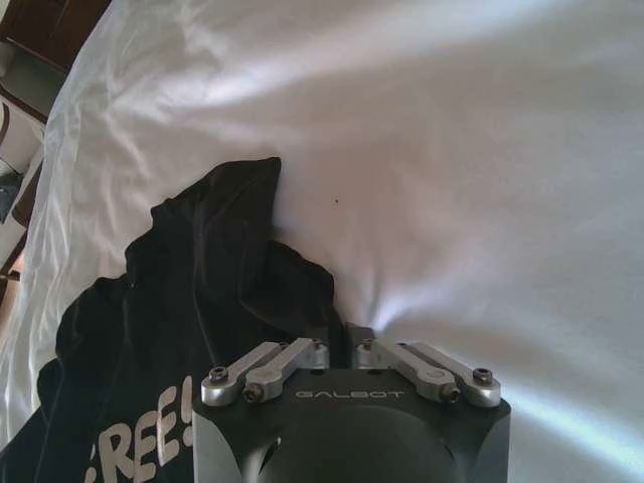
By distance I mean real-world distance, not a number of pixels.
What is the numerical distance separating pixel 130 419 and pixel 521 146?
1.203ft

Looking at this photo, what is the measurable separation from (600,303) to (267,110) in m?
0.307

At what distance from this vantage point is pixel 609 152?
15.4 centimetres

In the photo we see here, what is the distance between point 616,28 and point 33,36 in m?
3.150

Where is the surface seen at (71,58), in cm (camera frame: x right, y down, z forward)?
(-159.1, -120.6, 251.9)

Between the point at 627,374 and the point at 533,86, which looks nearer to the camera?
the point at 627,374

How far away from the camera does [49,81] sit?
263.2 centimetres

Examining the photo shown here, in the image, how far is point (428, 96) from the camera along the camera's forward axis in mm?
238

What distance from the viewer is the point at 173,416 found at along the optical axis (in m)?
0.312

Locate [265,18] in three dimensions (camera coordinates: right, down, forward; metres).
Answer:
(-0.052, -0.222, 0.382)

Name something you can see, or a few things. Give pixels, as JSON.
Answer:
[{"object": "black fabric", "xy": [200, 302]}]

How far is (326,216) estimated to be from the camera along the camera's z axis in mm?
266

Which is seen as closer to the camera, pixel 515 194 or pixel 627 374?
pixel 627 374

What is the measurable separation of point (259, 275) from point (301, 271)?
0.036 m

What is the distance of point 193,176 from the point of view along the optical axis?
0.424 meters

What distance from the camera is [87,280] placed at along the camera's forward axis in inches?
21.61

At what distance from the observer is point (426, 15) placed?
24.9 cm

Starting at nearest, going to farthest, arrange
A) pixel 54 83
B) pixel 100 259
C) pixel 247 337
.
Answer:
pixel 247 337 → pixel 100 259 → pixel 54 83
